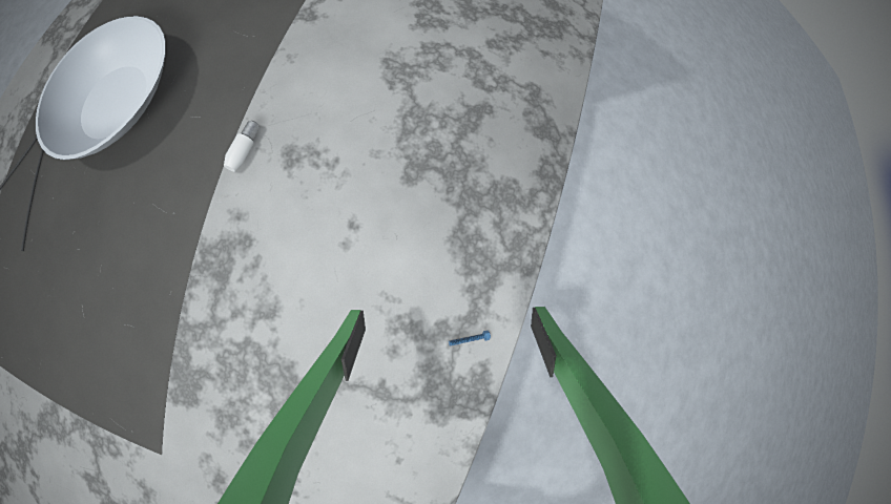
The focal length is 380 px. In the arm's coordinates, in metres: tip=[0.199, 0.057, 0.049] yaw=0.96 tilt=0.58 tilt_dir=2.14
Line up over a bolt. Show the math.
Bolt: at (471, 338)
Going straight down, the gripper lands at: (418, 320)
Error right in the picture ~ 0.036 m
Error up in the picture ~ -0.013 m
Picture right, in the arm's axes = (cos(yaw), sin(yaw)) = (cos(0.96), sin(0.96)) = (0.574, 0.819)
Picture up, in the arm's axes = (-sin(yaw), cos(yaw)) = (-0.819, 0.574)
Move = error right * picture right + error up * picture up = 0.036 * (0.574, 0.819) + (-0.013) * (-0.819, 0.574) = (0.031, 0.022) m
Target = tip + move = (0.199, 0.057) + (0.031, 0.022) = (0.230, 0.079) m
Length of the move = sqrt(0.031**2 + 0.022**2) = 0.038 m
Lined up already (within 0.02 m)? 0.038 >= 0.02, so no
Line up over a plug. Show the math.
Plug: at (241, 146)
Going straight down, the gripper lands at: (418, 320)
Error right in the picture ~ -0.128 m
Error up in the picture ~ 0.114 m
Picture right, in the arm's axes = (cos(yaw), sin(yaw)) = (cos(0.96), sin(0.96)) = (0.574, 0.819)
Picture up, in the arm's axes = (-sin(yaw), cos(yaw)) = (-0.819, 0.574)
Move = error right * picture right + error up * picture up = -0.128 * (0.574, 0.819) + 0.114 * (-0.819, 0.574) = (-0.167, -0.039) m
Target = tip + move = (0.199, 0.057) + (-0.167, -0.039) = (0.032, 0.018) m
Length of the move = sqrt((-0.167)**2 + (-0.039)**2) = 0.171 m
Lined up already (within 0.02 m)? 0.171 >= 0.02, so no
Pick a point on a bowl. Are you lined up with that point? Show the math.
Bowl: at (100, 88)
Going straight down, the gripper lands at: (418, 320)
Error right in the picture ~ -0.290 m
Error up in the picture ~ 0.182 m
Picture right, in the arm's axes = (cos(yaw), sin(yaw)) = (cos(0.96), sin(0.96)) = (0.574, 0.819)
Picture up, in the arm's axes = (-sin(yaw), cos(yaw)) = (-0.819, 0.574)
Move = error right * picture right + error up * picture up = -0.290 * (0.574, 0.819) + 0.182 * (-0.819, 0.574) = (-0.316, -0.133) m
Target = tip + move = (0.199, 0.057) + (-0.316, -0.133) = (-0.117, -0.076) m
Length of the move = sqrt((-0.316)**2 + (-0.133)**2) = 0.343 m
Lined up (within 0.02 m)? 0.343 >= 0.02, so no
